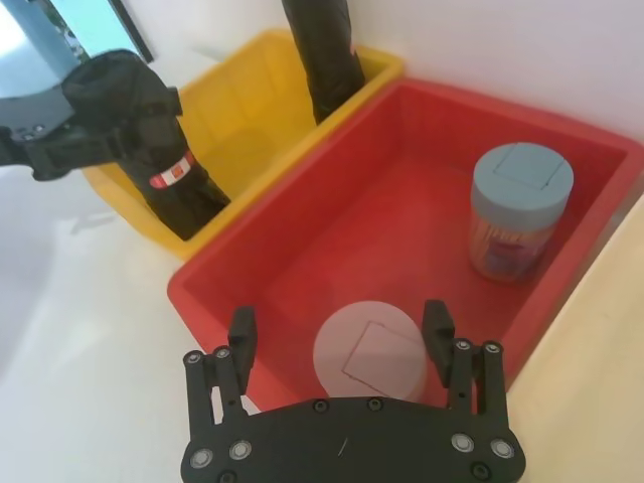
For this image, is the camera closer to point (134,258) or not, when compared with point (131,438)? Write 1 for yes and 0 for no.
0
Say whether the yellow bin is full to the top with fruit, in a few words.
No, it isn't.
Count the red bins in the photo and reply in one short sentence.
There is one red bin.
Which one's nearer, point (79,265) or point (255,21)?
Point (79,265) is closest.
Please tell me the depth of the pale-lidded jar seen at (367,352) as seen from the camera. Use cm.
Depth: 17.1 cm.
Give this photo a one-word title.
Sorting
